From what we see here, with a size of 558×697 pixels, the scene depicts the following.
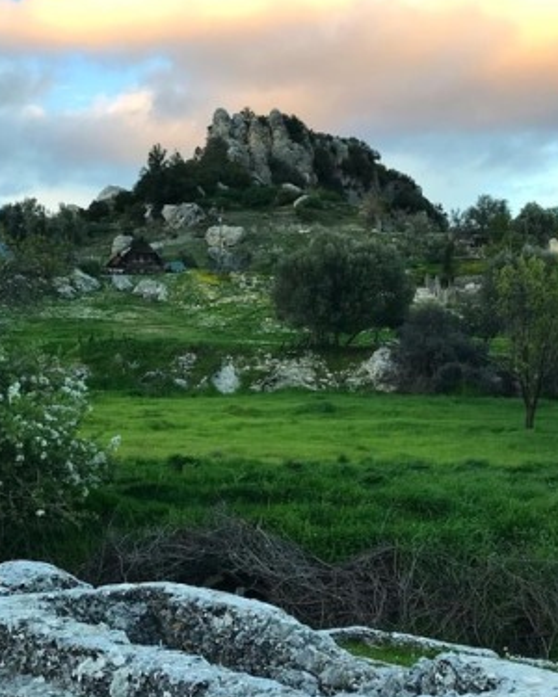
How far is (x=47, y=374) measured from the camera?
86.2 ft

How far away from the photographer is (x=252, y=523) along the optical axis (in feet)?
74.9

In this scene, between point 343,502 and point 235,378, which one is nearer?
point 343,502

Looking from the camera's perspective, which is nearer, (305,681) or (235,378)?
(305,681)

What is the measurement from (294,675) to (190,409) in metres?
37.9

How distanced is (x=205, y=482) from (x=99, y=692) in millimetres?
20568

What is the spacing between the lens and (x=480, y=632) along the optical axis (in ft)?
60.7

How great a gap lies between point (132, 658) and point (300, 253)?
63974 millimetres

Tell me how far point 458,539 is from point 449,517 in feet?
6.08

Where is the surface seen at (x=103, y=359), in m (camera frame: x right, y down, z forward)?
(-9.76, 0.63, 58.29)

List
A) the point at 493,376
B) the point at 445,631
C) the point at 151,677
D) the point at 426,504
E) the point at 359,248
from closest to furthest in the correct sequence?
the point at 151,677 < the point at 445,631 < the point at 426,504 < the point at 493,376 < the point at 359,248

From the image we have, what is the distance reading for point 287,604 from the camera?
18799 mm

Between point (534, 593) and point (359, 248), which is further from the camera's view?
point (359, 248)

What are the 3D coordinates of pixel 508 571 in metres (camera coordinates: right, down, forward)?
(4.30, 4.18, 19.50)

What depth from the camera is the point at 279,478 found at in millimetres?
27103

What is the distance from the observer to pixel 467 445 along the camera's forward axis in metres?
35.4

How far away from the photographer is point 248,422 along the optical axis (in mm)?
40299

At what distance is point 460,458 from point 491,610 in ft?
44.7

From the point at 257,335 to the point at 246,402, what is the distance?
22328 mm

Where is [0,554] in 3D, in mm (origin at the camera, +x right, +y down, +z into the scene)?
(-5873, 4360, 21924)

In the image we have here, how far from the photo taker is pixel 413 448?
34003 millimetres

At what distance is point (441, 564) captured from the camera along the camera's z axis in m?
20.2

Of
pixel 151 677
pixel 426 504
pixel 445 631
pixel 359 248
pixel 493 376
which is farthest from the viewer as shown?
pixel 359 248
